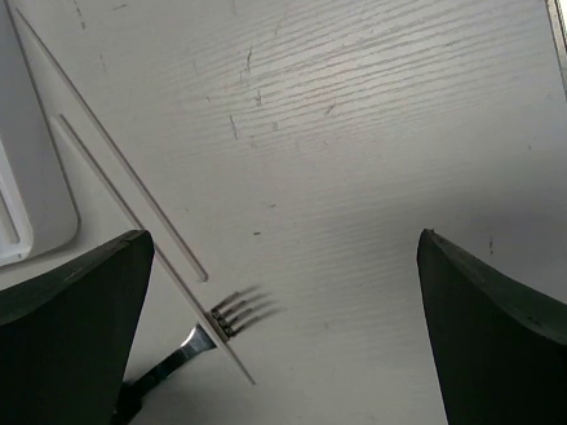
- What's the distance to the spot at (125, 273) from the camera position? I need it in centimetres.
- I'd say 13.3 cm.
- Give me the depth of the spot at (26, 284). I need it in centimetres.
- The camera is 10.4 cm from the spot at (26, 284).
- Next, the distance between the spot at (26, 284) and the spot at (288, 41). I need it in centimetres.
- approx 23.1 cm
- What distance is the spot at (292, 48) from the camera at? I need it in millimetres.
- 296 mm or so.
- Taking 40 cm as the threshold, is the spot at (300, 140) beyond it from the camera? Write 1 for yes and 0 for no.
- 0
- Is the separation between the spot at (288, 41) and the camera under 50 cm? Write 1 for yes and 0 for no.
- 1
